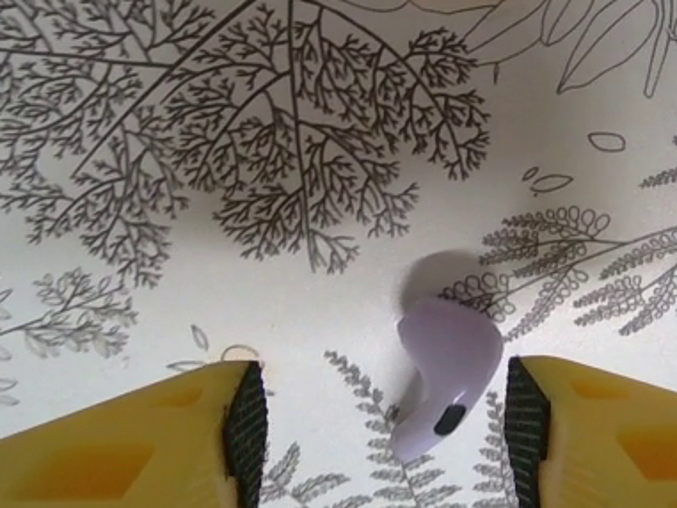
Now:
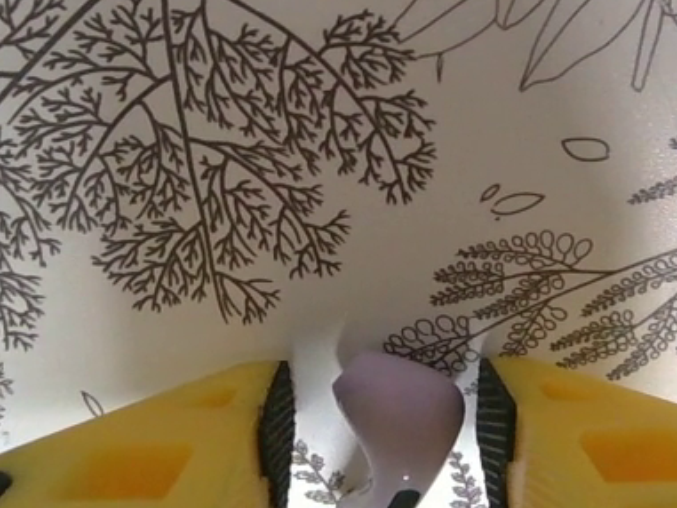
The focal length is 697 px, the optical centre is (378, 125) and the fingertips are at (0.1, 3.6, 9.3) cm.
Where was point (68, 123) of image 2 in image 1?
[206, 105]
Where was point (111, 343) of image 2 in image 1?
[220, 285]
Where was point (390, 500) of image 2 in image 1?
[441, 413]
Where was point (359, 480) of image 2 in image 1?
[413, 407]
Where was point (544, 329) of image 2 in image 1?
[569, 288]
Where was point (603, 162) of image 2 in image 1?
[620, 153]
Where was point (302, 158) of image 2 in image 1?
[385, 140]
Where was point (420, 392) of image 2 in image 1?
[466, 335]
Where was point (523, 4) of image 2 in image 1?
[562, 27]
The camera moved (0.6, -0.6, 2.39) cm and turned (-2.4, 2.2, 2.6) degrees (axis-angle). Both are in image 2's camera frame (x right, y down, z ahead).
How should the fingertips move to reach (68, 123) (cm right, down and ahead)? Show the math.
Same point in image 1: (206, 105)
Lens distortion: small
With the camera's turn undone = (206, 105) rotated by (2.4, -2.2, -2.6) degrees = (176, 84)
Shift in x = 176 - 68 = 108 px
Pixels from centre = 176 - 378 = -202 px
Depth = (focal length · move right - pixels from centre · move ahead) / shift = (697 · 0.6 - (-202) · 2.39) / 108 = (418.2 - (-482.78)) / 108 = 900.98 / 108 = 8.3 cm
Right of the camera = (x - centre x) · depth / focal length = (68 - 378) · 8.3 / 697 = -3.7 cm
Down from the camera = (y - centre y) · depth / focal length = (123 - 125) · 8.3 / 697 = 0.0 cm
From the fingertips = (right, down, depth) - fingertips = (-3.7, 0.0, 8.3) - (0.1, 3.6, 9.3) = (-3.8, -3.6, -1.0) cm
Would closing now pinch that exact spot? no
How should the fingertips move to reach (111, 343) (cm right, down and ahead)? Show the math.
Same point in image 1: (220, 285)
Lens distortion: small
With the camera's turn undone = (220, 285) rotated by (2.4, -2.2, -2.6) degrees = (200, 263)
Shift in x = 200 - 111 = 89 px
Pixels from centre = 200 - 378 = -178 px
Depth = (focal length · move right - pixels from centre · move ahead) / shift = (697 · 0.6 - (-178) · 2.39) / 89 = (418.2 - (-425.42)) / 89 = 843.62 / 89 = 9.5 cm
Right of the camera = (x - centre x) · depth / focal length = (111 - 378) · 9.5 / 697 = -3.6 cm
Down from the camera = (y - centre y) · depth / focal length = (343 - 125) · 9.5 / 697 = 3.0 cm
From the fingertips = (right, down, depth) - fingertips = (-3.6, 3.0, 9.5) - (0.1, 3.6, 9.3) = (-3.7, -0.6, 0.2) cm
Would closing now pinch that exact spot? maybe
